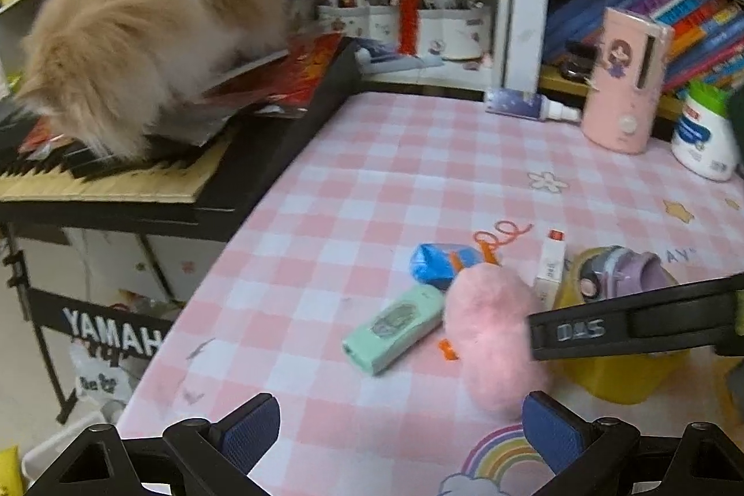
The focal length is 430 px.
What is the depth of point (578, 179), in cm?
39.4
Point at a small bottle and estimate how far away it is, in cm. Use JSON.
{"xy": [527, 105], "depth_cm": 47.2}
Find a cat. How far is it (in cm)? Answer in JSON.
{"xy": [136, 30], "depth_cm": 24.0}
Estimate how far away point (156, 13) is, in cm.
24.6
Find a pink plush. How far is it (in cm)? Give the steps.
Pixel: (488, 303)
Edge pixels: (484, 263), (505, 416)
Apparent size = sqrt((505 - 484)^2 + (416 - 263)^2) = 154 px
Physical size: about 7.8 cm
Depth = focal length * physical size / apparent size = 430 * 7.8 / 154 = 21.8 cm
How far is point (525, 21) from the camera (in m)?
0.431
